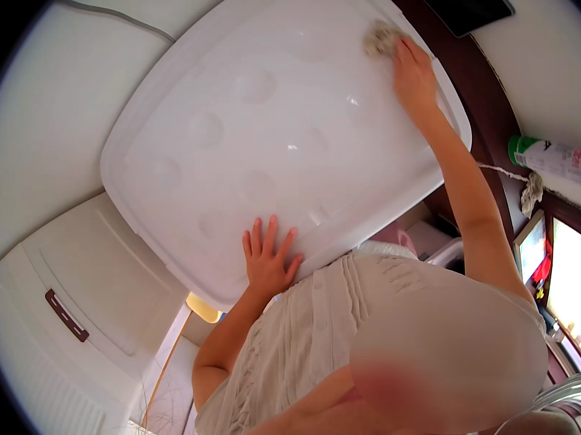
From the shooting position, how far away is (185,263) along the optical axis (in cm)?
49.4

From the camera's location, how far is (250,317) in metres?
0.42

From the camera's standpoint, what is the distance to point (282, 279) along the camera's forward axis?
17.47 inches

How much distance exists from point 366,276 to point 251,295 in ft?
0.82

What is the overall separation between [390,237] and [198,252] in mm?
500

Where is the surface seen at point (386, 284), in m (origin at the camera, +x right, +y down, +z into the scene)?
(0.133, 0.095, 0.283)

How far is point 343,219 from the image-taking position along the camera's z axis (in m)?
0.43

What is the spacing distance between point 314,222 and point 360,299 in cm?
19.1

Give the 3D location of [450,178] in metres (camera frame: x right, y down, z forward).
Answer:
(0.259, -0.068, 0.294)

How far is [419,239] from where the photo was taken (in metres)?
1.15

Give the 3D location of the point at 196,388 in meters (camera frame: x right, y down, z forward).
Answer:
(-0.188, 0.317, 0.301)

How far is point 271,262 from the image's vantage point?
17.28 inches

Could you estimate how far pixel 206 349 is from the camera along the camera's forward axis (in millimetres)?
350

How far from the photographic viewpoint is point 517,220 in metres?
0.38

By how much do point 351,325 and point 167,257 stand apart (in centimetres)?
45.6

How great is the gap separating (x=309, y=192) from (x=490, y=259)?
12.93 inches

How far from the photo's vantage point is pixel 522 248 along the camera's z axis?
382 mm

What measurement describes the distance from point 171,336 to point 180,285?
3.192ft
